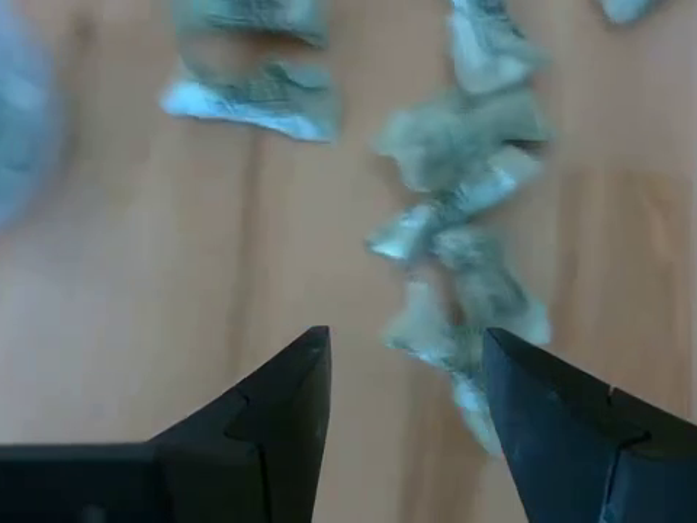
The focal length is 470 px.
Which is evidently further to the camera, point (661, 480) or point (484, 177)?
point (484, 177)

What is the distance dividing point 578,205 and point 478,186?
0.124 ft

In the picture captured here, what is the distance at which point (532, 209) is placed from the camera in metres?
0.15

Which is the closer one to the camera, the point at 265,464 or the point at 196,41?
the point at 265,464

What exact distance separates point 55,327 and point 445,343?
125 millimetres

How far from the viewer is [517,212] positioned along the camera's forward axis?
15.1cm

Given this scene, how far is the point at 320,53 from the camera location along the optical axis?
16.4cm

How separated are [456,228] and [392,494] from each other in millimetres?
83

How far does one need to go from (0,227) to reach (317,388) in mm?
136

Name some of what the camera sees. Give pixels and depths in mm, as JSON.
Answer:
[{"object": "sachets", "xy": [456, 218], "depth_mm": 142}]

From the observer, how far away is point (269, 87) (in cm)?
15.5

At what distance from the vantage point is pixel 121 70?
0.552ft

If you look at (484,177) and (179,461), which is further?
(484,177)

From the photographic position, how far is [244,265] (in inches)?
6.07

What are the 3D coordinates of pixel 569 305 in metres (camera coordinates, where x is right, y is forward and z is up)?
(0.070, 0.146, -0.014)

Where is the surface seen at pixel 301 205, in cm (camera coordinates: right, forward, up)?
(-1.5, 15.6, 1.8)

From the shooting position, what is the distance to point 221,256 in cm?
15.5

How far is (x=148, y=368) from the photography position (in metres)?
0.15
